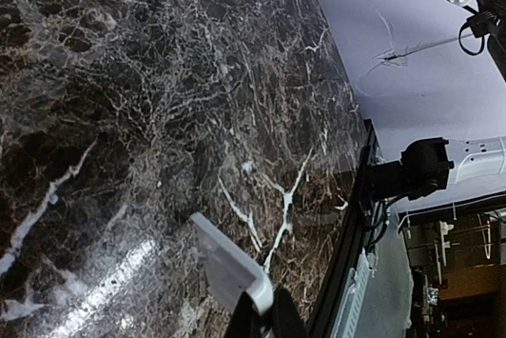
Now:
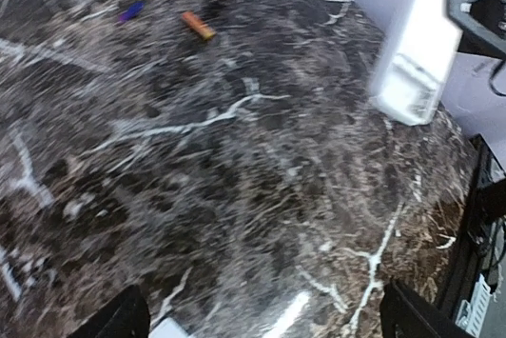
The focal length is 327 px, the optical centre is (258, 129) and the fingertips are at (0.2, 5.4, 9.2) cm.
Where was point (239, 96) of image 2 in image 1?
out of view
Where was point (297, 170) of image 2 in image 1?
[229, 69]
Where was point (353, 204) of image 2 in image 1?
[274, 130]
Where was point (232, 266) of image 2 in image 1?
[148, 156]
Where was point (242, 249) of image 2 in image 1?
[162, 137]
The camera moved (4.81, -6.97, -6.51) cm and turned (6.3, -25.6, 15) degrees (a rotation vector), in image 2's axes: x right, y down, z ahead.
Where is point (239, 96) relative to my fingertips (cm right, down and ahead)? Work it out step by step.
Same point in image 1: out of view, so can't triangulate
Depth: about 33.8 cm
Right of the camera = (x - centre x) * depth / focal length = (239 - 258) * 33.8 / 327 = -2.0 cm
Down from the camera = (y - centre y) * depth / focal length = (96 - 129) * 33.8 / 327 = -3.4 cm
From the fingertips = (right, down, depth) - fingertips = (-2.0, -3.4, 33.8) - (0.2, 5.4, 9.2) = (-2.2, -8.8, 24.6) cm
Is that point where the fingertips would close? no
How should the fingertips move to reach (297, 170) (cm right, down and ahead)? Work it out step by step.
Same point in image 1: (229, 69)
Lens distortion: small
With the camera's turn undone = (229, 69) rotated by (-6.3, 25.6, -15) degrees = (367, 94)
Shift in y = 94 - 170 = -76 px
Pixels from centre = 94 - 129 = -35 px
Depth = (focal length * move down - pixels from centre * move ahead) / shift = (327 * (-6.97) - (-35) * (-6.51)) / (-76) = (-2279.19 - 227.85) / (-76) = -2507.04 / (-76) = 33.0 cm
Right of the camera = (x - centre x) * depth / focal length = (297 - 258) * 33.0 / 327 = 3.9 cm
Down from the camera = (y - centre y) * depth / focal length = (170 - 129) * 33.0 / 327 = 4.1 cm
From the fingertips = (right, down, depth) - fingertips = (3.9, 4.1, 33.0) - (0.2, 5.4, 9.2) = (3.7, -1.3, 23.8) cm
Is that point where the fingertips would close? no
